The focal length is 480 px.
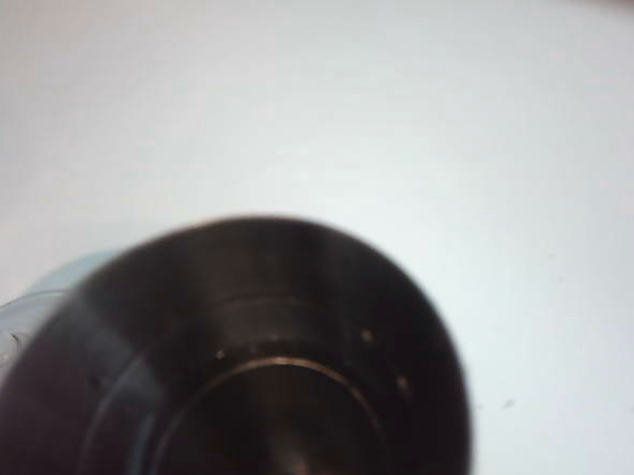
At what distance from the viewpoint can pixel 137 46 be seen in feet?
1.126

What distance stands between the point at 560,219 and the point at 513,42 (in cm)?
15.3

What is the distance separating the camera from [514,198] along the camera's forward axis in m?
0.218

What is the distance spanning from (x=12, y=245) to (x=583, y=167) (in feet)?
0.877

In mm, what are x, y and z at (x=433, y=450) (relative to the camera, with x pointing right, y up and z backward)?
(37, -67, -152)

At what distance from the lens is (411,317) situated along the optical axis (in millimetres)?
182

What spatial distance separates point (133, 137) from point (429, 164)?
0.532 feet

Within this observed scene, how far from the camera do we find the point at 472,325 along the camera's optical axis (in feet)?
0.585

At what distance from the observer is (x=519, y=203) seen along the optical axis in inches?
8.48

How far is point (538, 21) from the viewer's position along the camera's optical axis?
31.9cm

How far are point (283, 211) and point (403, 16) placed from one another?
196mm

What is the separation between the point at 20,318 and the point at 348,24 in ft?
0.883

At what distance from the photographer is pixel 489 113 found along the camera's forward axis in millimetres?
259

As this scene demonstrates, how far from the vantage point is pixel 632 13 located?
31.6 cm

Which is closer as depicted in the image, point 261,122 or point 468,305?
point 468,305

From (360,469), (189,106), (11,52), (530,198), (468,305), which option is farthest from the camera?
(11,52)

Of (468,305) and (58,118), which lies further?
(58,118)

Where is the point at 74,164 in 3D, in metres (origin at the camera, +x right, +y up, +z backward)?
(-0.128, 0.039, -0.263)

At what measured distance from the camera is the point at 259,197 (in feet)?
0.765

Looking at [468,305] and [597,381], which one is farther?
[468,305]

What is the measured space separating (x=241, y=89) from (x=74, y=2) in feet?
0.692

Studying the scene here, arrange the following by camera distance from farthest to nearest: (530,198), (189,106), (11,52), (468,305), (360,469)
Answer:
1. (11,52)
2. (189,106)
3. (530,198)
4. (468,305)
5. (360,469)

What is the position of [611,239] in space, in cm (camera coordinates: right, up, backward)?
(12.1, -0.1, -19.8)
